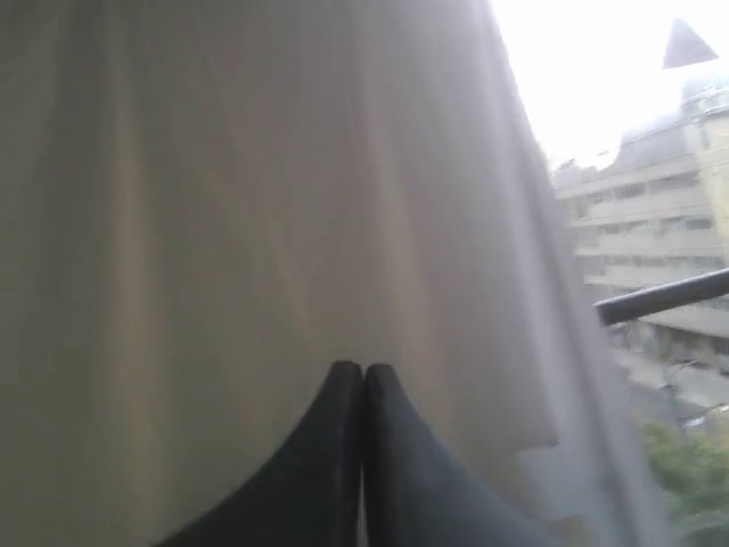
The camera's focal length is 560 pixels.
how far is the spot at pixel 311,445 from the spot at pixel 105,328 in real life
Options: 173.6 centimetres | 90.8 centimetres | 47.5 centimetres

47.5 centimetres

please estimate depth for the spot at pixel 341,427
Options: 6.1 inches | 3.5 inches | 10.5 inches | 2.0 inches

3.5 inches

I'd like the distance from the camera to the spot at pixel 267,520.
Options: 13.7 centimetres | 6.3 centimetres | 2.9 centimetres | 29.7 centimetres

6.3 centimetres

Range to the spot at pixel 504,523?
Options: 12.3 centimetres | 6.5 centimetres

6.5 centimetres

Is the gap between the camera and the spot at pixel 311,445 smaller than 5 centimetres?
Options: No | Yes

No

